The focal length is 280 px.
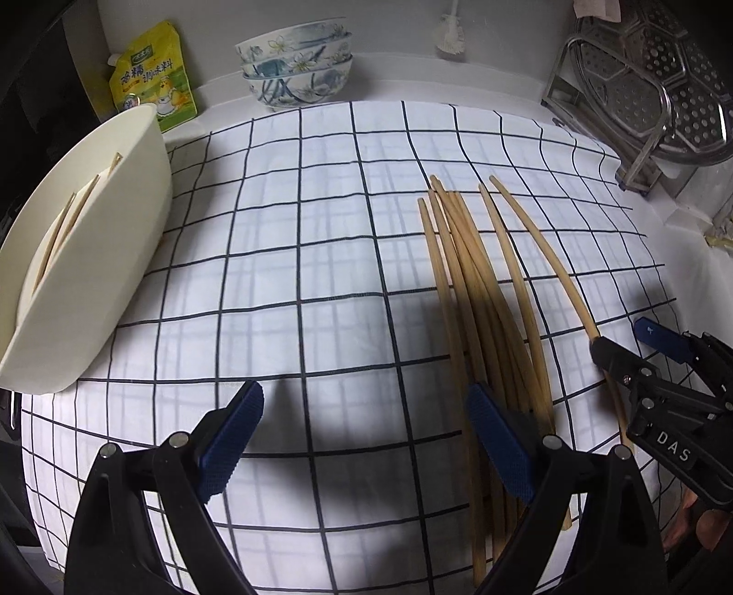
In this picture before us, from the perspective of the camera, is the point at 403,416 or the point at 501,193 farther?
the point at 501,193

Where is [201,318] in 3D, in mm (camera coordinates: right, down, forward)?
(-96, 6, 143)

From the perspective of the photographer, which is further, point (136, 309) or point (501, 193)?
point (501, 193)

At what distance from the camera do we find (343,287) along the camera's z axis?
152 millimetres

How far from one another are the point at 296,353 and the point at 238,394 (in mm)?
45

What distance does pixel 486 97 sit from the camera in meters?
0.29

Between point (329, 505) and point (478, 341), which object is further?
point (478, 341)

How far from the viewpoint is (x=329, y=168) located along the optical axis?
0.20 metres

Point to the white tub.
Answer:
(92, 256)

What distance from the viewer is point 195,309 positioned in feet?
0.48

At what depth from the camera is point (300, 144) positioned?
20.5 cm

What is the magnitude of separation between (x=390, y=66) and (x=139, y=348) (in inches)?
16.60

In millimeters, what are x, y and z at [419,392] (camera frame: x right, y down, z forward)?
(26, 41, 129)

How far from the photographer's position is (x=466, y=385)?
0.426 ft

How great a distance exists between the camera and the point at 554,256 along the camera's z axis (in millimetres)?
166

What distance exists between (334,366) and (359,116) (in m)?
0.21

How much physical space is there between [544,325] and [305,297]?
141mm

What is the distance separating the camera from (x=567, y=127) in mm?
279
